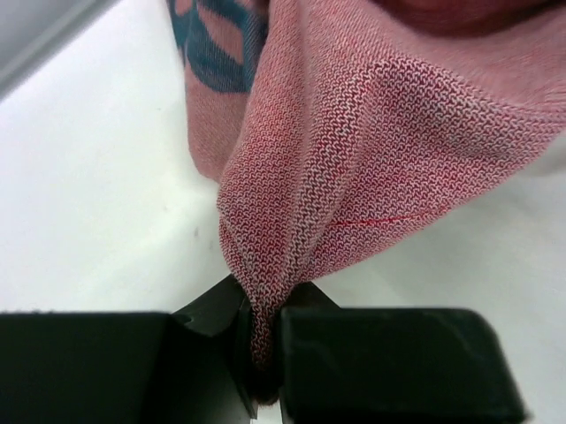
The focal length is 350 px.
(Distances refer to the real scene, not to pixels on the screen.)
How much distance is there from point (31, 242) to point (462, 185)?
0.398 m

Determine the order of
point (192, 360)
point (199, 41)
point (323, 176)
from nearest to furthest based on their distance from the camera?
point (192, 360) → point (323, 176) → point (199, 41)

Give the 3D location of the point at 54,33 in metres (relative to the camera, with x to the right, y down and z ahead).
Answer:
(-0.226, -0.180, 0.334)

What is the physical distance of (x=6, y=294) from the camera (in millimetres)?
357

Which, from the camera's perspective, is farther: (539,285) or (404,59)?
(539,285)

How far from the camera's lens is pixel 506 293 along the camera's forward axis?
0.905 feet

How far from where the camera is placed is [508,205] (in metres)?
0.270

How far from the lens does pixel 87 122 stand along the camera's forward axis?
12.93 inches

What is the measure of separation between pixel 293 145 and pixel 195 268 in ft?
0.829

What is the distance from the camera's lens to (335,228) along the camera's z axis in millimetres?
101

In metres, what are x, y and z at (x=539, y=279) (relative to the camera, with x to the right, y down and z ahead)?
(0.203, 0.050, 0.273)

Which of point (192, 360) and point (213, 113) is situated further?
point (213, 113)

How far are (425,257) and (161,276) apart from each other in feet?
0.785

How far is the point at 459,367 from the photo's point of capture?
0.031 meters

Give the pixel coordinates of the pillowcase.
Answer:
[354, 159]

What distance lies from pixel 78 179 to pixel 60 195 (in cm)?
2.6

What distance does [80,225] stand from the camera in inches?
13.30

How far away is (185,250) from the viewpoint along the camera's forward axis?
1.060ft
